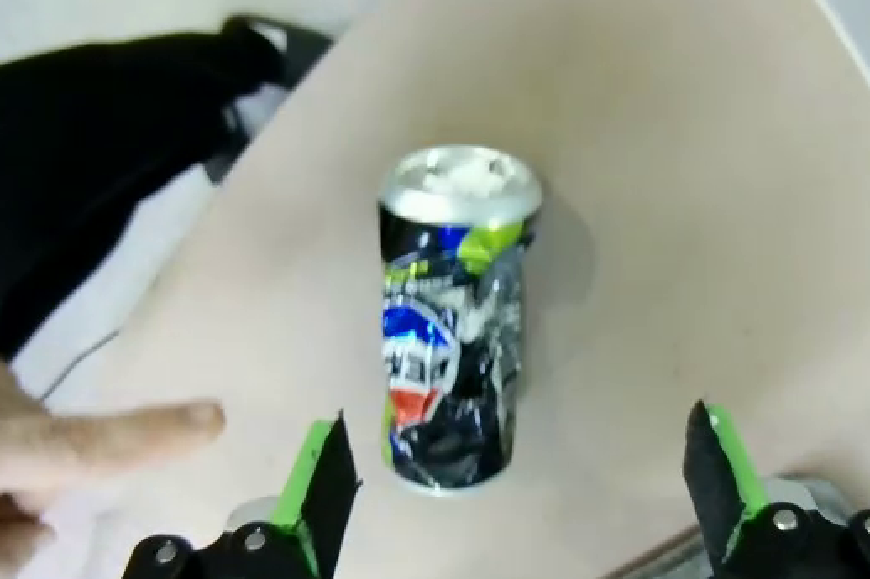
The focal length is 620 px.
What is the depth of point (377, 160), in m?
0.21
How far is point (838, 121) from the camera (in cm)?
19.0
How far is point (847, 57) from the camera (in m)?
0.18
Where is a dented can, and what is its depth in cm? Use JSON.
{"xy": [454, 324], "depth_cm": 18.8}
